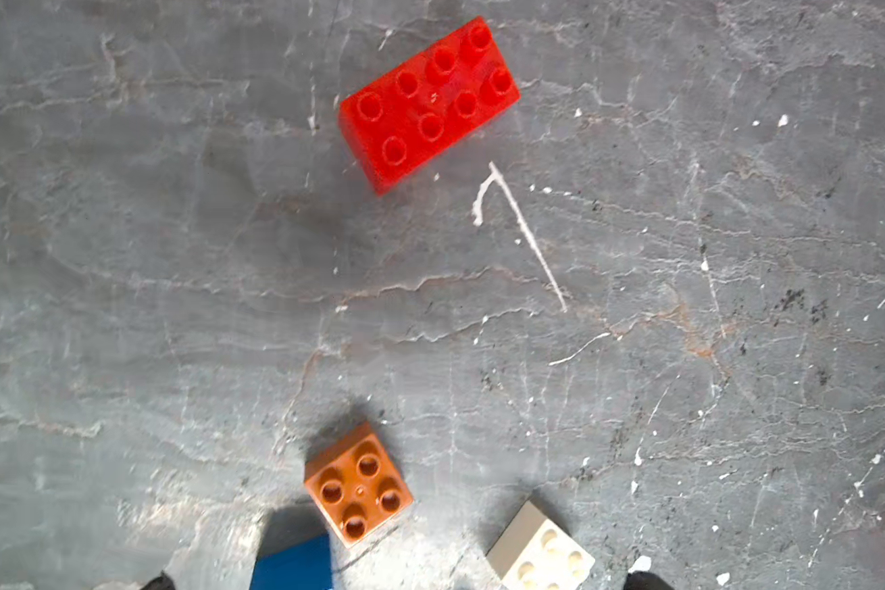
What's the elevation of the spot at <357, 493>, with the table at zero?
0.019 metres

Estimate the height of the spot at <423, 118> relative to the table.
0.023 metres

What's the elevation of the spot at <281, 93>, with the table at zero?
0.000 metres

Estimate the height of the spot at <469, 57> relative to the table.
0.018 metres

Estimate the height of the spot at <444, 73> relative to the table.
0.023 metres

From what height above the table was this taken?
0.188 metres

